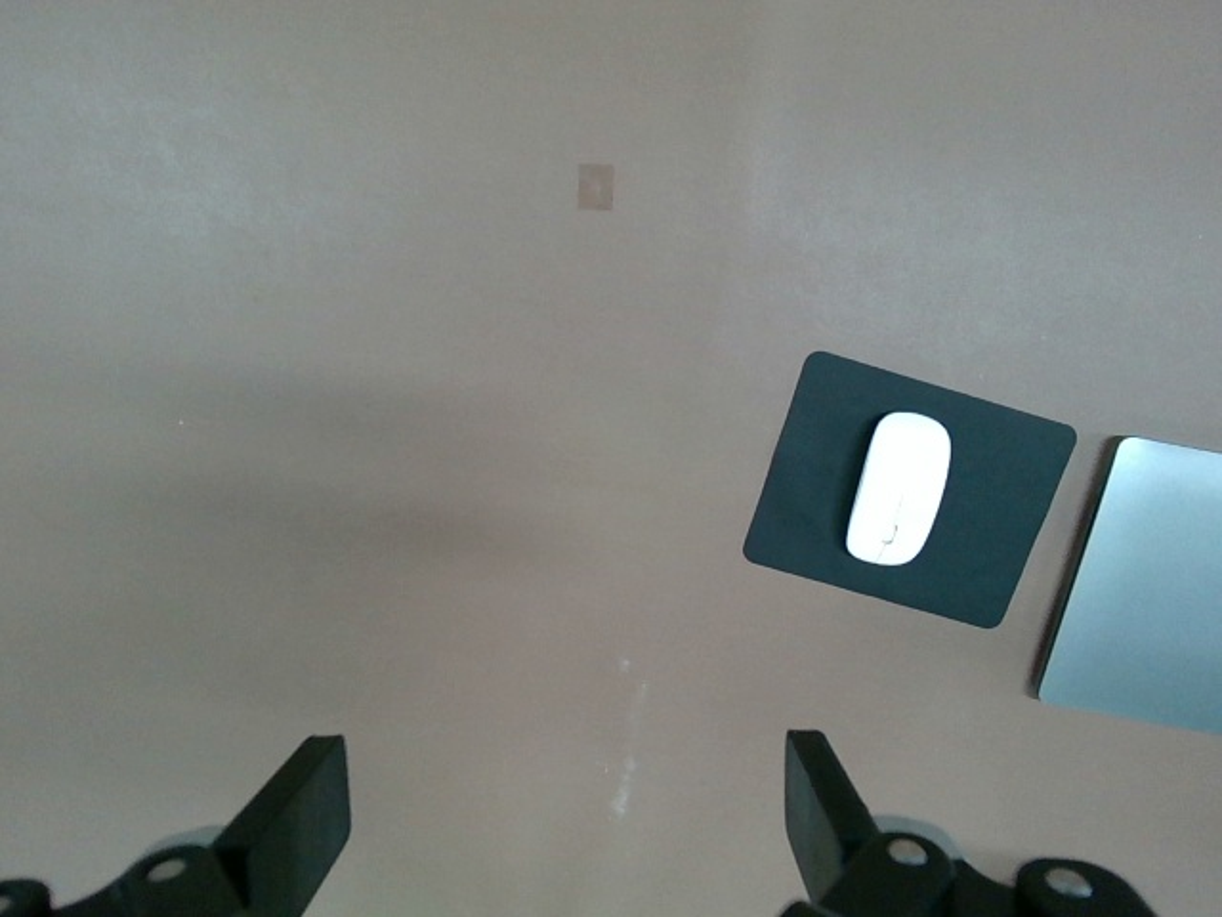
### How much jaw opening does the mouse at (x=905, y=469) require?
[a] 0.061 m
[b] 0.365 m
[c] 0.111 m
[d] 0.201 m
[a]

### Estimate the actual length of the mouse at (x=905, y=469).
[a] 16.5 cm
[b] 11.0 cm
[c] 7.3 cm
[b]

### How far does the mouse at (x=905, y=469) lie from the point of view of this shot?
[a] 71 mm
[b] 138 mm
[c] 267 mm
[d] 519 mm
[d]

